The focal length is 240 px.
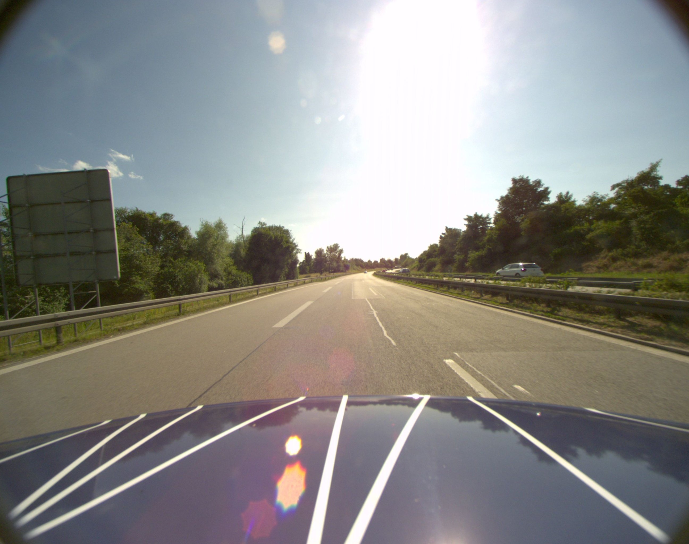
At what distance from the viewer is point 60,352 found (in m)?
5.57

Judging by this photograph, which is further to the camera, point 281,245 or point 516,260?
point 281,245

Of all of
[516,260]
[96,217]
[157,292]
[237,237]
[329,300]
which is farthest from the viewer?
[237,237]

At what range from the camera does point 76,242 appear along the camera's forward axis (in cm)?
817

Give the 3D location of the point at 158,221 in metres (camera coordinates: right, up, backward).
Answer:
(-23.39, 6.61, -30.13)

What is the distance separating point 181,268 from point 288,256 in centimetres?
3278

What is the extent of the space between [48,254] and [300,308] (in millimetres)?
8781

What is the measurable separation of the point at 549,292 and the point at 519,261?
116 feet

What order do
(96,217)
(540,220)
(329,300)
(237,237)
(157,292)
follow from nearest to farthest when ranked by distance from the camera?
(96,217), (329,300), (157,292), (540,220), (237,237)

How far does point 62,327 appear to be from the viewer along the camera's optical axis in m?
5.67

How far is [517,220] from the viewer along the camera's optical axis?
40.8 m

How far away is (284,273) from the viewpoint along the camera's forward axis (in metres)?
60.0

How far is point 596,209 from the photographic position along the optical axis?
29905 millimetres

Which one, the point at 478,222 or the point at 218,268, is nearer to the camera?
the point at 218,268

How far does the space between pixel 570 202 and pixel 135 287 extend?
172 feet

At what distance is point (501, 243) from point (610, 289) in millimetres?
38053

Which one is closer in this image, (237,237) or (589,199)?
(589,199)

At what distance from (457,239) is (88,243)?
7209cm

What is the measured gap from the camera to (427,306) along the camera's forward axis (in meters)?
10.8

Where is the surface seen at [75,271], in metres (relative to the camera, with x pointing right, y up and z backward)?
(-9.13, 0.13, -8.16)

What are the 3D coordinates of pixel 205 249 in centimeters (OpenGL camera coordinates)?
(-2140, 389, -3674)

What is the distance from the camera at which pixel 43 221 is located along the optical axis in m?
8.12

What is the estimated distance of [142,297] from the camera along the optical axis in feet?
78.4
